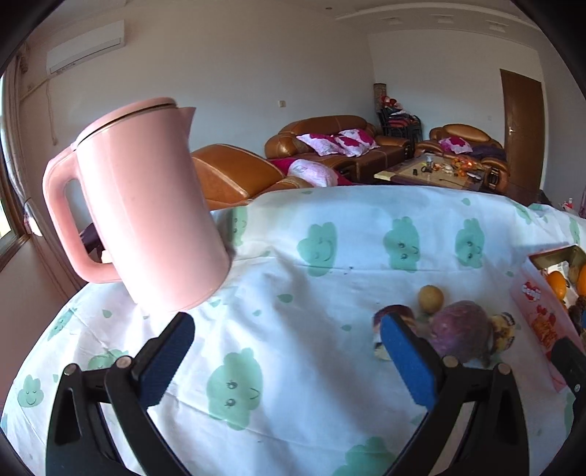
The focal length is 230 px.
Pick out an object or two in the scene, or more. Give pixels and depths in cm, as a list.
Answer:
- pink kettle (147, 212): 17.1 cm

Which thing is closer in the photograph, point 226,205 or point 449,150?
point 226,205

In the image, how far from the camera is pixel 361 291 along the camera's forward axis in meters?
0.210

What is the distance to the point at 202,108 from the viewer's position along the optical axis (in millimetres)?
1781

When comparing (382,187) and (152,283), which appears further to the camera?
(382,187)

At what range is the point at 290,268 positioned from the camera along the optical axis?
247 mm

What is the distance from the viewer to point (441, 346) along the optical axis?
0.113m

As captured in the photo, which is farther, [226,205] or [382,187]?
[226,205]

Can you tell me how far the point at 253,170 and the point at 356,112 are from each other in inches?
127.33

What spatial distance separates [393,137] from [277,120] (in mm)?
1995

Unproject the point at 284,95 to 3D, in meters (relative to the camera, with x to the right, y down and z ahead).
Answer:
(-0.025, -1.931, 2.308)

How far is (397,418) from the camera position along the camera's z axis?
0.103 metres

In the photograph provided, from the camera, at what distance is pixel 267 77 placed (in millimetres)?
2067

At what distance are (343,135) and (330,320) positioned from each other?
2886 mm

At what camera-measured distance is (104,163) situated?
0.133 m

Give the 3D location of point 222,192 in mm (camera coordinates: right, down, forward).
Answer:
(-320, -289, 1067)

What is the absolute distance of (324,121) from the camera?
2.568m

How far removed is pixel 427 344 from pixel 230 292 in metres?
0.201
